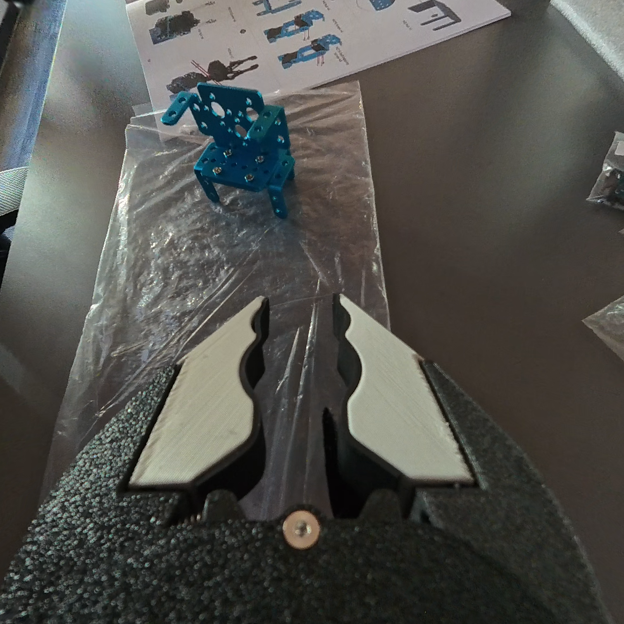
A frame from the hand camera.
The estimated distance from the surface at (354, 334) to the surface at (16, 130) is 2.25 m.
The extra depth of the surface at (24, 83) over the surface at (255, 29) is 1.44 m.
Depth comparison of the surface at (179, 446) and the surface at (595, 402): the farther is the surface at (595, 402).
